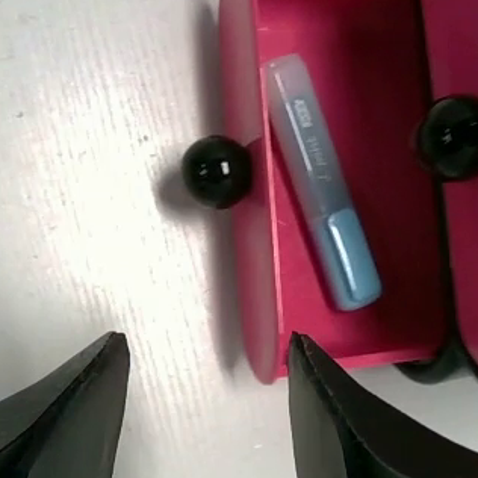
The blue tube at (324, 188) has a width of 2.3 centimetres.
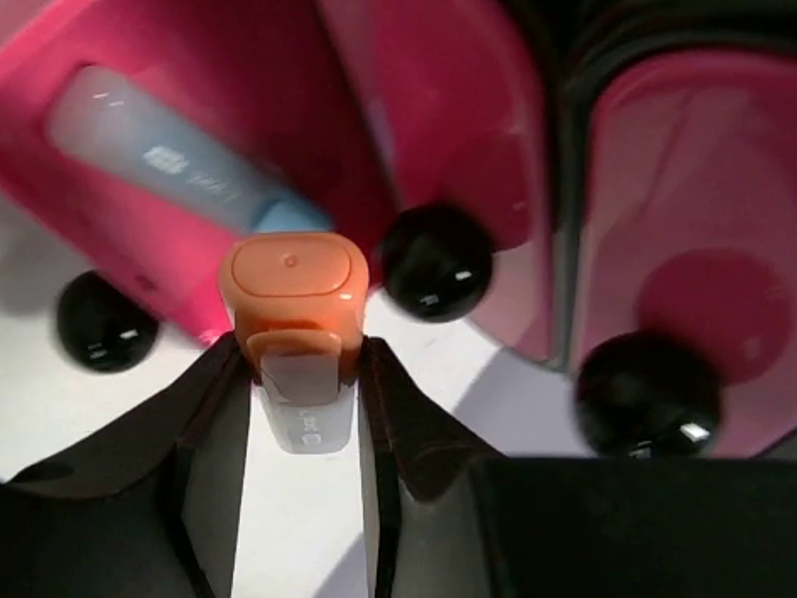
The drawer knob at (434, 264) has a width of 2.8 centimetres.
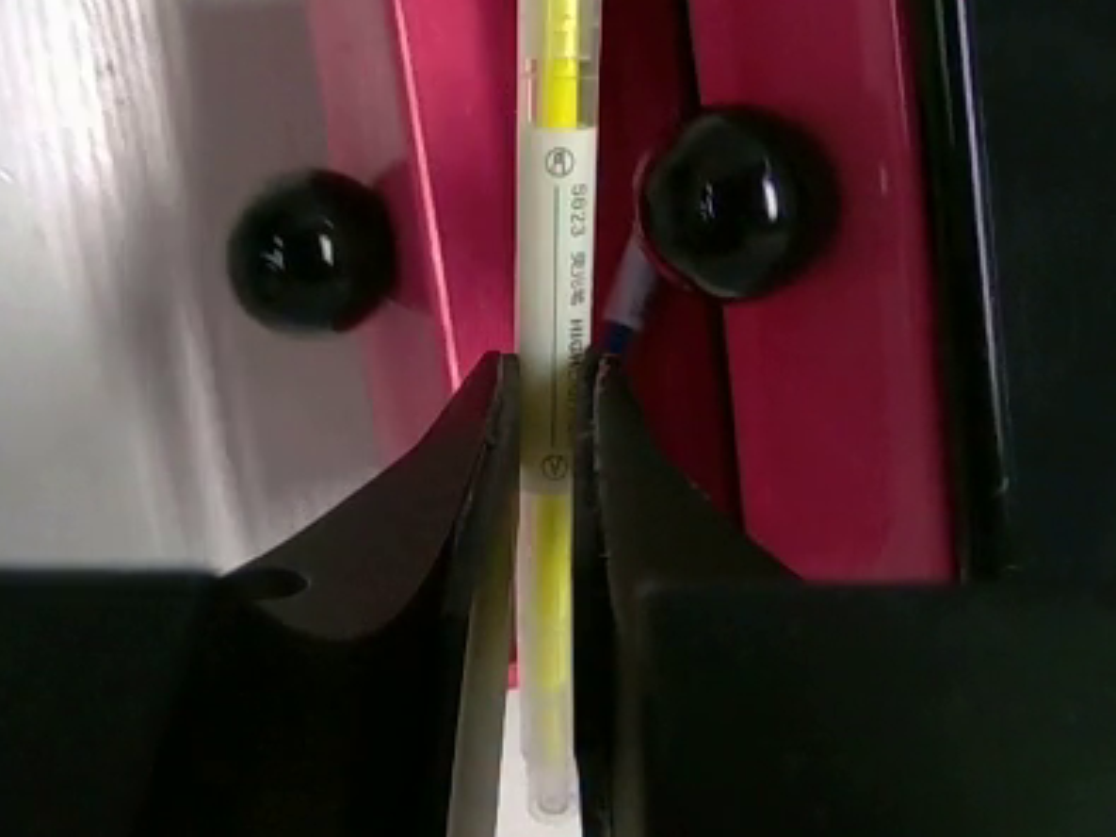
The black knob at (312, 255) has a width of 2.9 centimetres.
